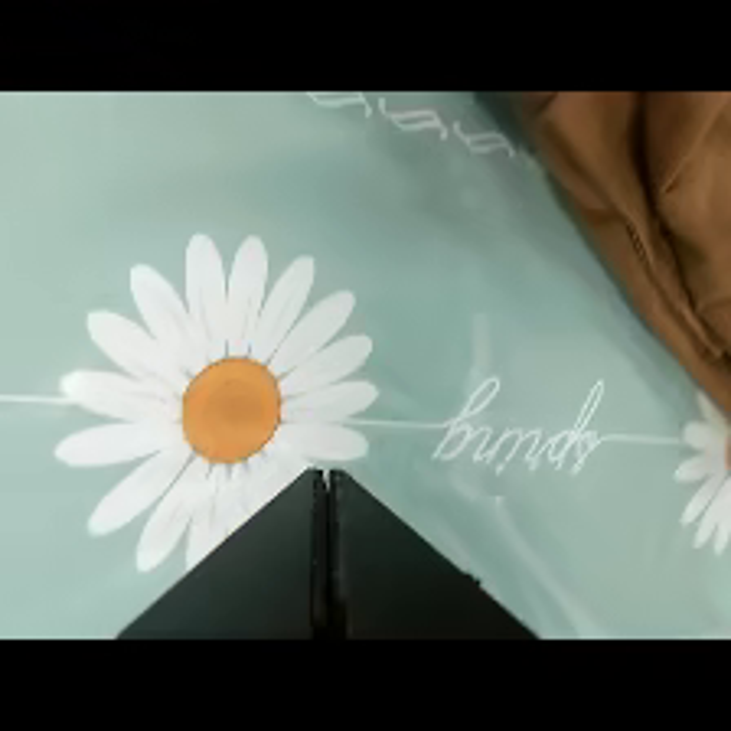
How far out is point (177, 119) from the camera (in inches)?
9.93

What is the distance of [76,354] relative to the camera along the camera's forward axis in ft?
0.815

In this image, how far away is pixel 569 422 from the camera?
36.2cm

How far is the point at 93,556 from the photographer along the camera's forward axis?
26.1 centimetres

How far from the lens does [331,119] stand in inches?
10.98

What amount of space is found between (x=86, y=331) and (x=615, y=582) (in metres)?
0.289

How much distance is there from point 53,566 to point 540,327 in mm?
218

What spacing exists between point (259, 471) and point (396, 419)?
0.061 metres

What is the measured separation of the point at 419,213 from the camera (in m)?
0.304

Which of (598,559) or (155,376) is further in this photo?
(598,559)

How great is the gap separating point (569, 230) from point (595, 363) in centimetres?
6.5

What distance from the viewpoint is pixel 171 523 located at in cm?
27.3

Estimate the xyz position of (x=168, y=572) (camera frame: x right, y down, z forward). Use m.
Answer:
(-0.061, 0.068, 0.275)

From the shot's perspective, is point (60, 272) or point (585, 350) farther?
point (585, 350)

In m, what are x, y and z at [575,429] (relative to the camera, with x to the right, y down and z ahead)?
(0.109, 0.024, 0.365)

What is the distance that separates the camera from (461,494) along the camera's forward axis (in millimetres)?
337

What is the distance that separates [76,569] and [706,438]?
323mm

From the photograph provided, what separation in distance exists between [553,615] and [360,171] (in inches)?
9.08

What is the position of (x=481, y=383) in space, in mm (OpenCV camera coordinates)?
(60, 2, 333)

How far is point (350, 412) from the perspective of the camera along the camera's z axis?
303 mm
